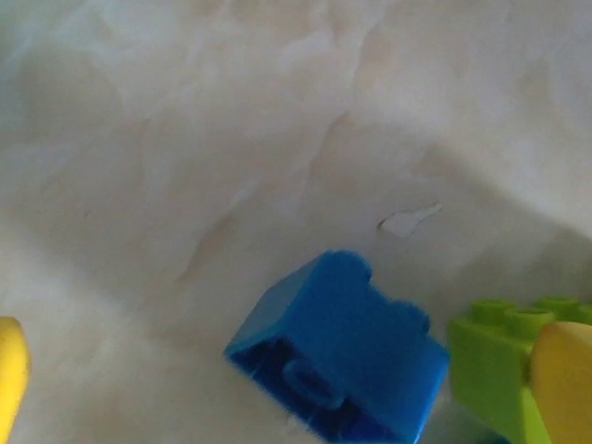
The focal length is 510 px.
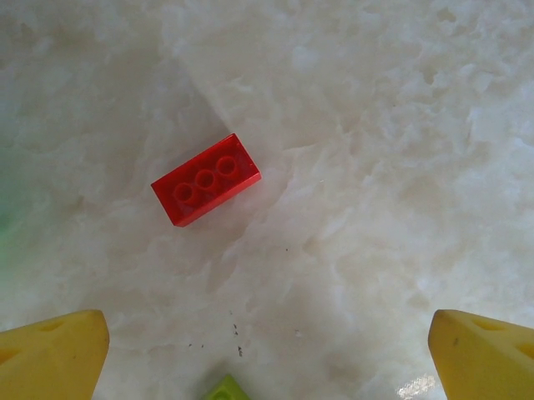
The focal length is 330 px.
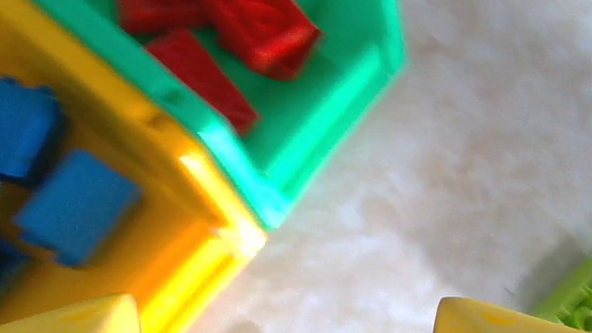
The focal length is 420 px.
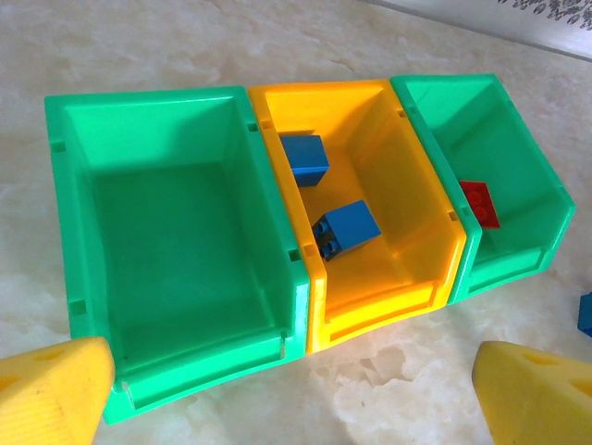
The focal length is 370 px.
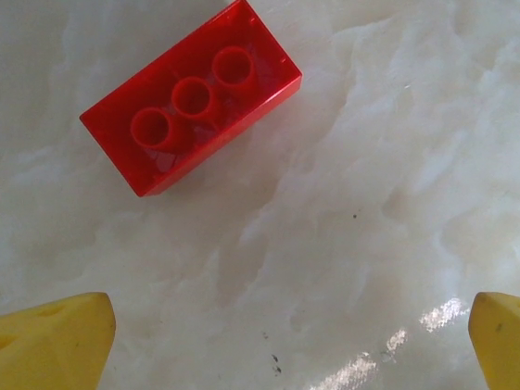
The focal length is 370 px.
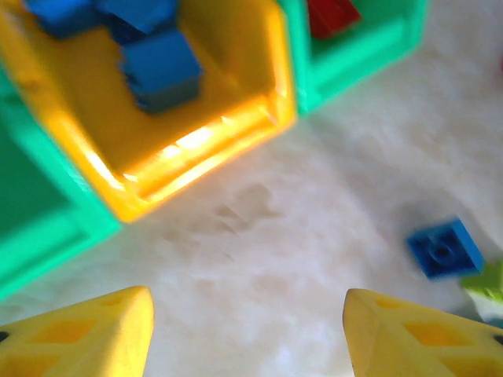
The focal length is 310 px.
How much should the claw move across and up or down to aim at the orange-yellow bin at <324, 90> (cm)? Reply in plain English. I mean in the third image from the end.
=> To face the orange-yellow bin at <324, 90> head-on, the hand should translate 2.3 centimeters to the right and 4.4 centimeters up.
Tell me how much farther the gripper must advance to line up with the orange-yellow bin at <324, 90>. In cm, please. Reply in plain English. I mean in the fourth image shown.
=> Counting only the direction the gripper points, the orange-yellow bin at <324, 90> is ahead of the jaw tips by 21.3 centimeters.
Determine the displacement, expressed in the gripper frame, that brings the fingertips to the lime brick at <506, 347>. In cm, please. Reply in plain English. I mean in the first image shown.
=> My fingers reach the lime brick at <506, 347> once I move 4.5 centimeters to the right, 0.6 centimeters down and 0.6 centimeters forward.
